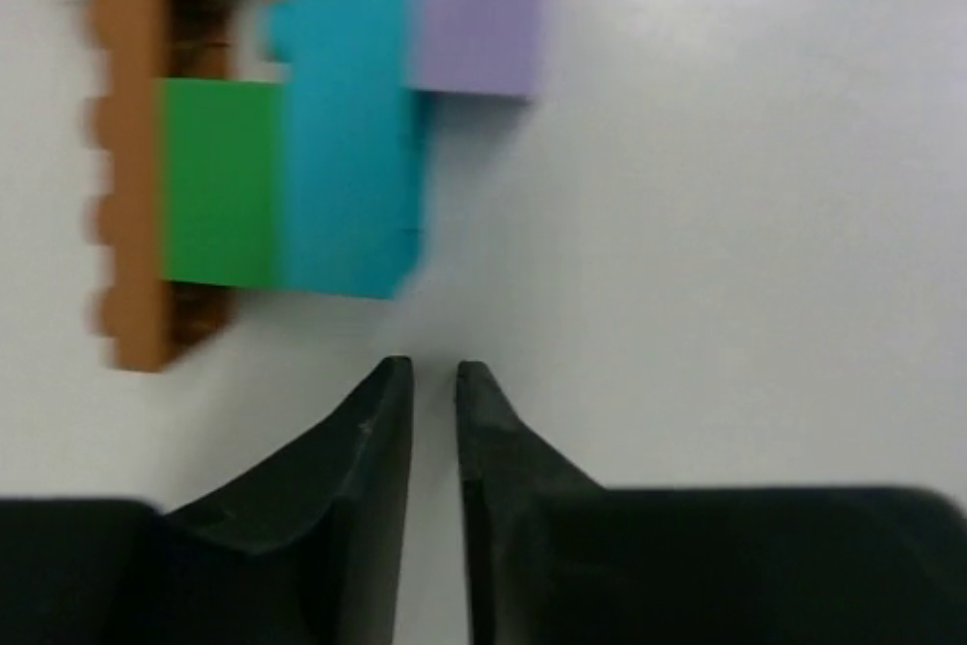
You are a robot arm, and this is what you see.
Q1. In image terms, is the green brick at (x=220, y=125) left of the end effector? (Y/N)
A1. Y.

Q2. How far is the purple brick at (x=476, y=33) from my fingertips, in centimeters? Number only.
A2. 6.8

Q3. Tell me how much farther the gripper must advance to line up with the green brick at (x=220, y=125). I need it in centimeters. Number only.
A3. 1.1

